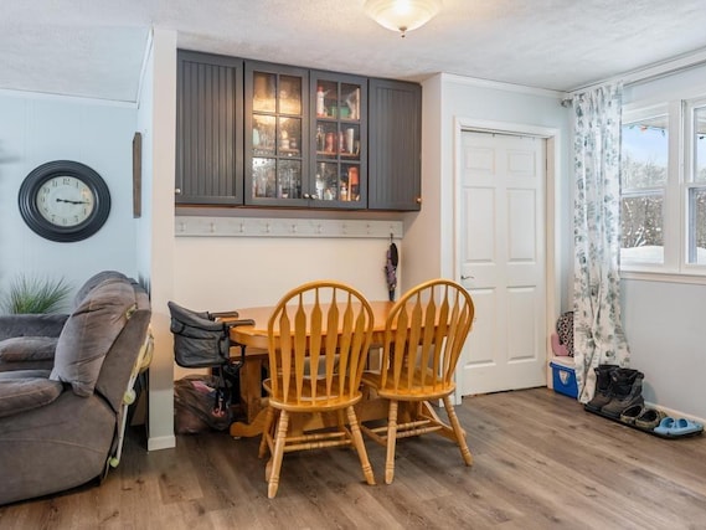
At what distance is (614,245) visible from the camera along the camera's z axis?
381cm

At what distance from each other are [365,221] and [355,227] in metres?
0.10

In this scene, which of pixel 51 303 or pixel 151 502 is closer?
pixel 151 502

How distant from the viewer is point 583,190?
3.97 metres

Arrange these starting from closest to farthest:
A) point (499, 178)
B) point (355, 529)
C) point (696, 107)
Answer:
point (355, 529), point (696, 107), point (499, 178)

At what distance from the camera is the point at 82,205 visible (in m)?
4.37

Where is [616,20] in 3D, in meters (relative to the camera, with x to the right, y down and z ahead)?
(1.42, -1.32, 2.90)

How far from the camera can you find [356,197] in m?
3.87

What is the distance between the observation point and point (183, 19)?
2.88 meters

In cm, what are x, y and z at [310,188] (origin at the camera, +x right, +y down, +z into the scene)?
(-29, -52, 369)

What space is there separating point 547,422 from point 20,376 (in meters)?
3.03

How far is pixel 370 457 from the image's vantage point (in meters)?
2.89

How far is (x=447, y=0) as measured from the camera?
2.67 m

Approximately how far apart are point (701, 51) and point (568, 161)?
1.18 m

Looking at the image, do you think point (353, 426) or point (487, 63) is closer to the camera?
point (353, 426)

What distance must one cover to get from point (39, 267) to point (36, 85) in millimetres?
1387

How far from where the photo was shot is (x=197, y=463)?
2.82 metres

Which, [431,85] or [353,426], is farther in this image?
[431,85]

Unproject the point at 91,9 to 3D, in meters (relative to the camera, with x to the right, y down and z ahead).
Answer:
(-1.33, -1.30, 2.76)

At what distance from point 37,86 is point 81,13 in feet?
5.37

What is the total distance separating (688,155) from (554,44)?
3.87 feet

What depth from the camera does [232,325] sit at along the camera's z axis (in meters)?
2.82

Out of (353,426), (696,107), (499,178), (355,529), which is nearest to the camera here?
(355,529)
